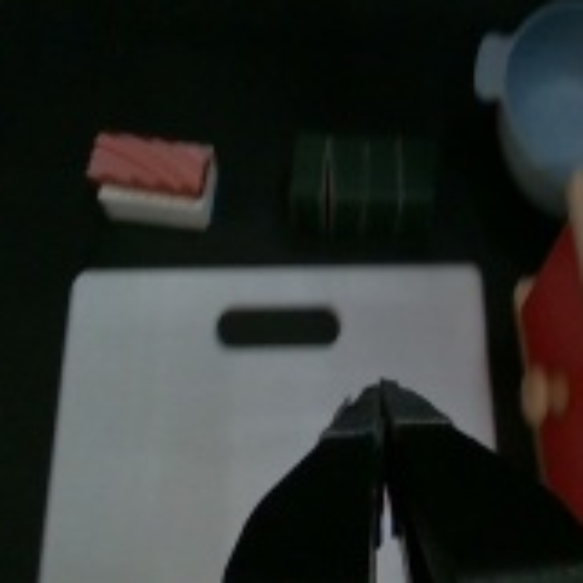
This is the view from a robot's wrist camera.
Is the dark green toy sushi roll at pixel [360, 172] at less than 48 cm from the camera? Yep.
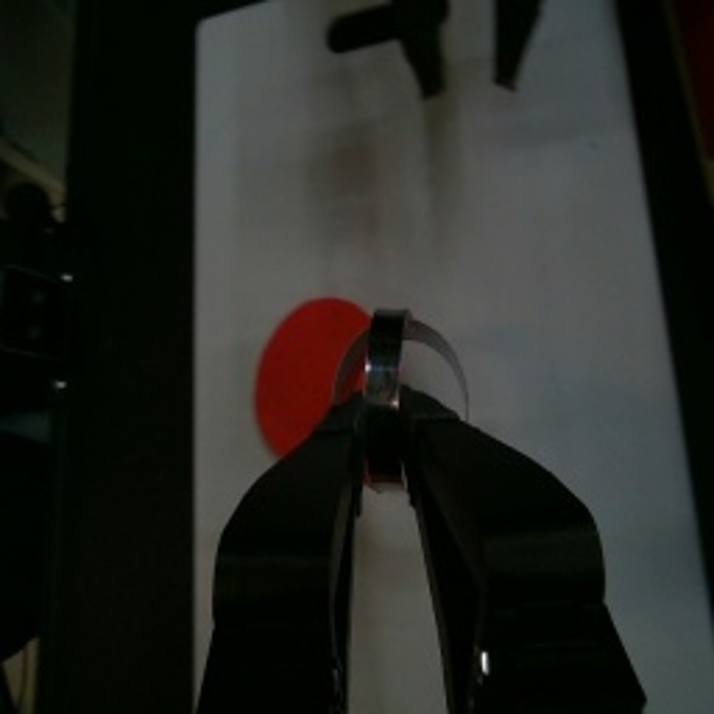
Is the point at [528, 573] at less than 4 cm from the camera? Nope.
